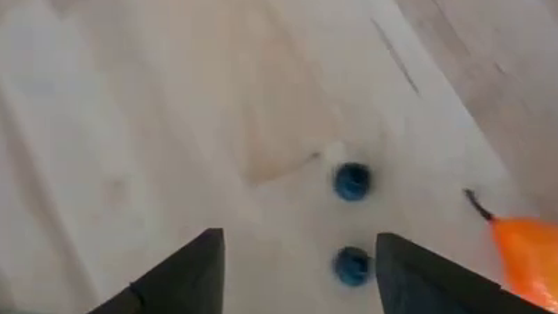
camera range gap point (78, 85) over the orange pear-like fruit near (547, 264):
6.8 centimeters
sensor-to-point (206, 217) distance:
19.0 centimeters
point (106, 46) distance from lens:
20.9 centimeters
point (416, 217) range from camera:
17.4 centimeters
point (297, 134) observed depth:
18.6 centimeters
point (4, 232) camera range:
21.0 centimeters
3D dist the orange pear-like fruit near (547, 264) to point (141, 228):
15.4 centimeters
distance from camera to point (141, 228):
19.6 centimeters
